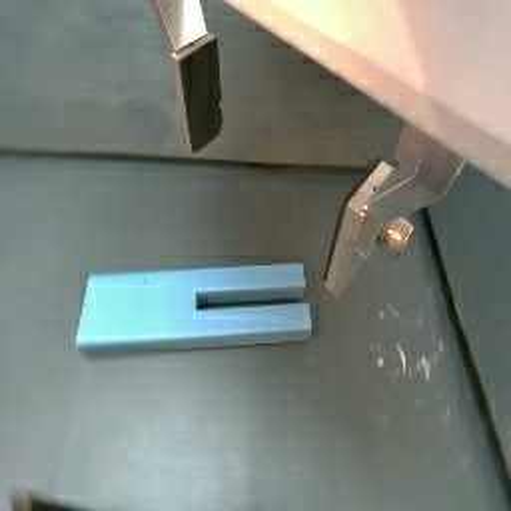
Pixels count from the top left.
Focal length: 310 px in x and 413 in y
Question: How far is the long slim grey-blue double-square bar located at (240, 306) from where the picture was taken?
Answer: Somewhere near 22.2 centimetres.

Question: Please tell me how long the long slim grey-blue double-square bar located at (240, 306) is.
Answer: I'd guess 14.9 centimetres.

